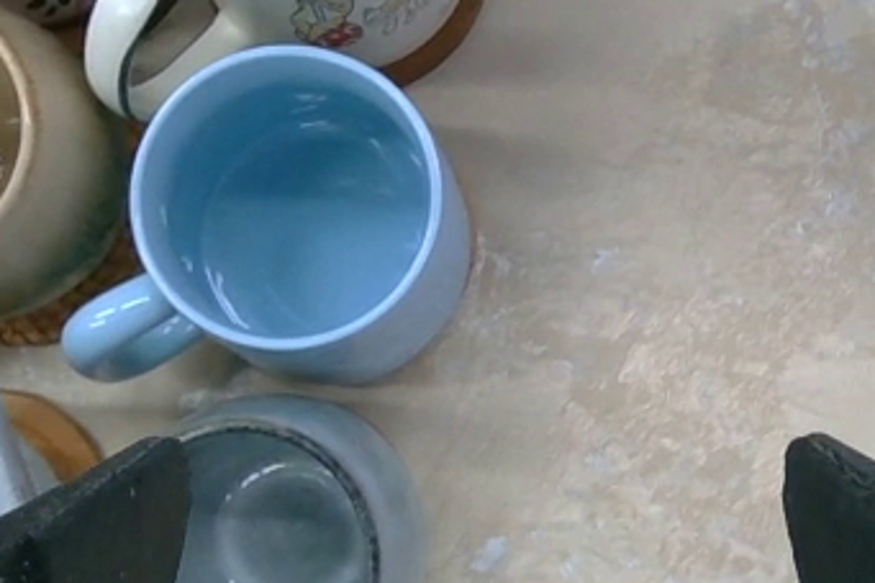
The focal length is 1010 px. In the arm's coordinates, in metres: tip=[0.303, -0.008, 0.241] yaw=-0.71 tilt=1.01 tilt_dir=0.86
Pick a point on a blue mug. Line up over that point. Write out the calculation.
Blue mug: at (301, 219)
Spot straight below the gripper: (491, 463)
Gap right in the image ≈ -0.071 m
Gap up in the image ≈ 0.090 m
Image right, in the arm's axes = (cos(yaw), sin(yaw)) = (cos(-0.71), sin(-0.71)) = (0.758, -0.652)
Image up, in the arm's axes = (-sin(yaw), cos(yaw)) = (0.652, 0.758)
Move = gap right × image right + gap up × image up = -0.071 × (0.758, -0.652) + 0.090 × (0.652, 0.758) = (0.005, 0.115) m
New position = tip + move = (0.303, -0.008) + (0.005, 0.115) = (0.308, 0.107) m
Distance to move = √(0.005² + 0.115²) = 0.115 m
Lined up before moving (within 0.02 m)? 0.115 ≥ 0.02, so no
